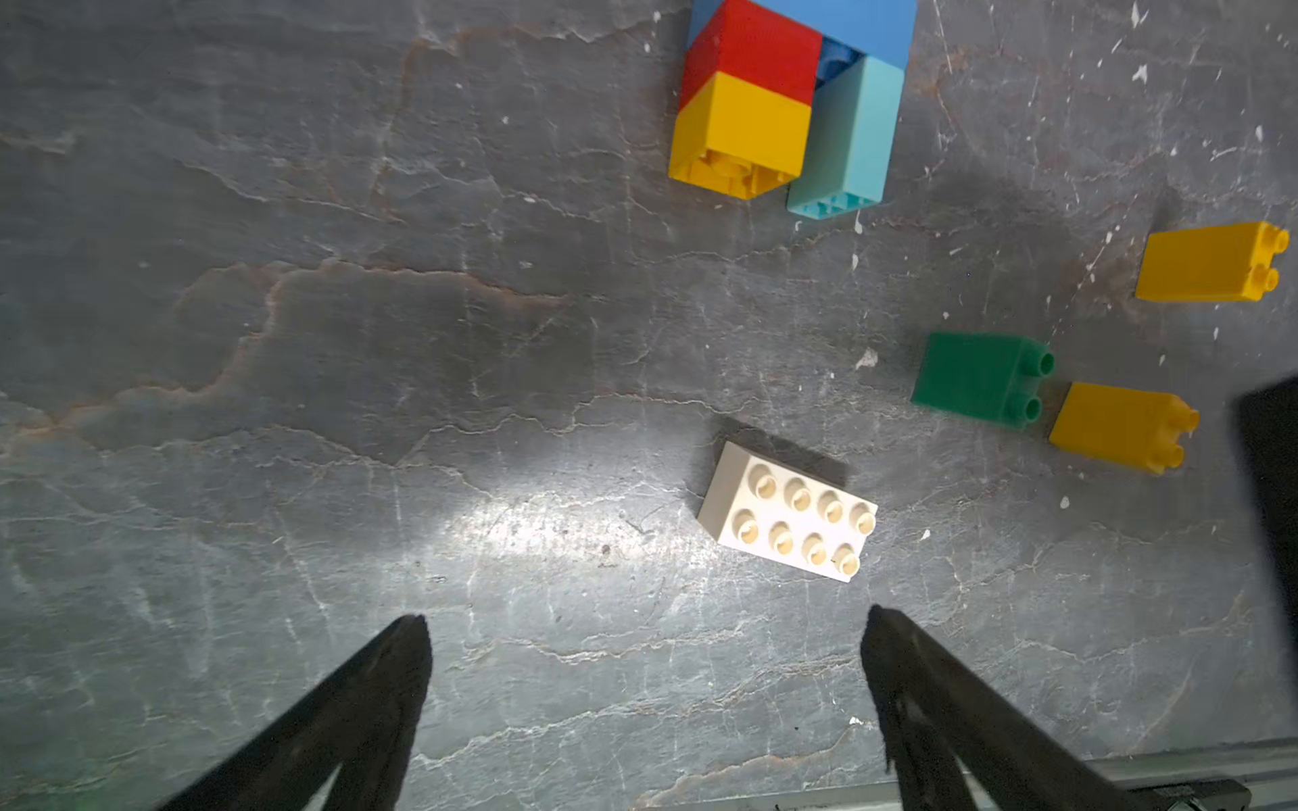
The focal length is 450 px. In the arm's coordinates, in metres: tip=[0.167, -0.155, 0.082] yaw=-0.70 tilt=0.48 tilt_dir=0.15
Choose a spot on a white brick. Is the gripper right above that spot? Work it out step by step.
White brick: pixel (789, 513)
Spot straight below the gripper: (582, 516)
Offset right in the image ≈ 0.072 m
Offset up in the image ≈ -0.001 m
Image right, in the arm's axes = (cos(yaw), sin(yaw)) = (cos(-0.70), sin(-0.70)) = (0.765, -0.644)
Image up, in the arm's axes = (-sin(yaw), cos(yaw)) = (0.644, 0.765)
Move = offset right × image right + offset up × image up = 0.072 × (0.765, -0.644) + (-0.001) × (0.644, 0.765) = (0.054, -0.047) m
New position = tip + move = (0.167, -0.155) + (0.054, -0.047) = (0.221, -0.202) m
Distance to move = √(0.054² + (-0.047)²) = 0.072 m
Lined up (within 0.02 m)? 0.072 ≥ 0.02, so no
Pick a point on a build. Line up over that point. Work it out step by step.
Build: pixel (787, 105)
Spot straight below the gripper: (582, 516)
Offset right in the image ≈ 0.055 m
Offset up in the image ≈ 0.123 m
Image right, in the arm's axes = (cos(yaw), sin(yaw)) = (cos(-0.70), sin(-0.70)) = (0.765, -0.644)
Image up, in the arm's axes = (-sin(yaw), cos(yaw)) = (0.644, 0.765)
Move = offset right × image right + offset up × image up = 0.055 × (0.765, -0.644) + 0.123 × (0.644, 0.765) = (0.121, 0.059) m
New position = tip + move = (0.167, -0.155) + (0.121, 0.059) = (0.288, -0.096) m
Distance to move = √(0.121² + 0.059²) = 0.135 m
Lined up before moving (within 0.02 m)? 0.135 ≥ 0.02, so no
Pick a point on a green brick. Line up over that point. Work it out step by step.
Green brick: pixel (980, 379)
Spot straight below the gripper: (582, 516)
Offset right in the image ≈ 0.150 m
Offset up in the image ≈ 0.044 m
Image right, in the arm's axes = (cos(yaw), sin(yaw)) = (cos(-0.70), sin(-0.70)) = (0.765, -0.644)
Image up, in the arm's axes = (-sin(yaw), cos(yaw)) = (0.644, 0.765)
Move = offset right × image right + offset up × image up = 0.150 × (0.765, -0.644) + 0.044 × (0.644, 0.765) = (0.143, -0.063) m
New position = tip + move = (0.167, -0.155) + (0.143, -0.063) = (0.310, -0.218) m
Distance to move = √(0.143² + (-0.063)²) = 0.156 m
Lined up before moving (within 0.02 m)? 0.156 ≥ 0.02, so no
